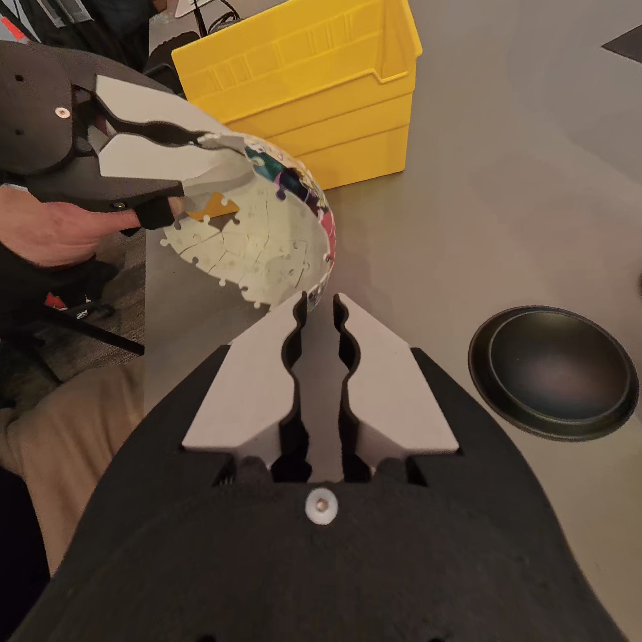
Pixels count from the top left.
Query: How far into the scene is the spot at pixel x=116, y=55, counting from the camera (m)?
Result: 1.312 metres
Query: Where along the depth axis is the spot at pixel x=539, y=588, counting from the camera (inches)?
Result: 1.6 inches
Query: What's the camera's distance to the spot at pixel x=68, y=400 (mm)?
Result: 290 millimetres
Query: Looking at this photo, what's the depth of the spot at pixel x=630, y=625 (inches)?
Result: 5.1 inches
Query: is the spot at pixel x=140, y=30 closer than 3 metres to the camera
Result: Yep
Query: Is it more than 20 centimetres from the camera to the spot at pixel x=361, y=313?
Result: Nope
